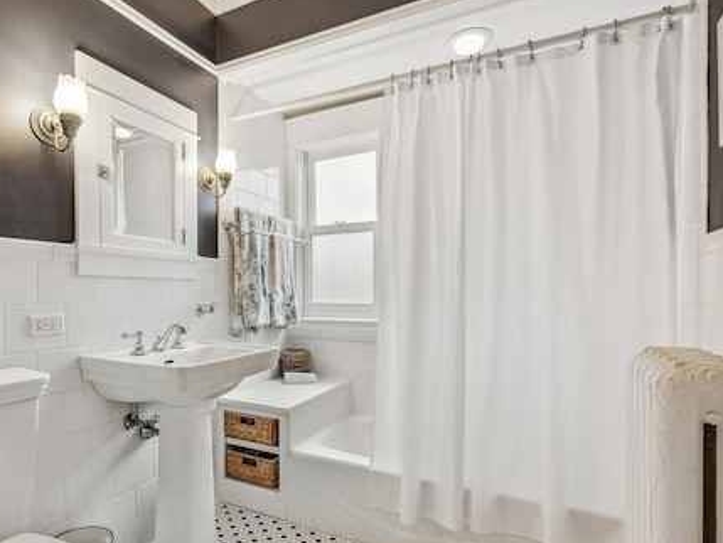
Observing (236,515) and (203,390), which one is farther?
(236,515)

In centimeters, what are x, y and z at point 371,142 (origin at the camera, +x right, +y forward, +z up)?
(4, 292, 83)

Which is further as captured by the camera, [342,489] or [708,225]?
[342,489]

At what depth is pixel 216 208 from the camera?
88.1 inches

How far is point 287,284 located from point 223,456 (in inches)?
42.1

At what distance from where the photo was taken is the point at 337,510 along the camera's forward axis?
1908 millimetres

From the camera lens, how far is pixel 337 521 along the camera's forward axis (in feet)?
6.26

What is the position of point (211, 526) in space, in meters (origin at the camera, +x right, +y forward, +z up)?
(-0.59, 1.58, -1.01)

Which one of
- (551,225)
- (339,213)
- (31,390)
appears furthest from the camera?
(339,213)

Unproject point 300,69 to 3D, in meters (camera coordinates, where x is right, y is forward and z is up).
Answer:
(-0.35, 2.37, 1.07)

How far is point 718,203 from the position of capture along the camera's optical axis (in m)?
1.43

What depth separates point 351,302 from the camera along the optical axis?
9.59 feet

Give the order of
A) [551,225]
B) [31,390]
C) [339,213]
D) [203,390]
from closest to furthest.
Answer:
[31,390]
[203,390]
[551,225]
[339,213]

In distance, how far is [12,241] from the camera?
4.03 ft

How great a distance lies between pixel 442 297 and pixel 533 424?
567mm

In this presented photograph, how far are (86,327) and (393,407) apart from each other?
128 centimetres

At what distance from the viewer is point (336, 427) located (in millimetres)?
2481

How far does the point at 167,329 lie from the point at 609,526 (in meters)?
1.83

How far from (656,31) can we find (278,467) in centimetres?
224

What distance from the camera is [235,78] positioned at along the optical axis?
7.63ft

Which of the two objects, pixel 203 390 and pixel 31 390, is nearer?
pixel 31 390

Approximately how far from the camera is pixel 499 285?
174 centimetres

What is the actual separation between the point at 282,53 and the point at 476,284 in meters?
1.44
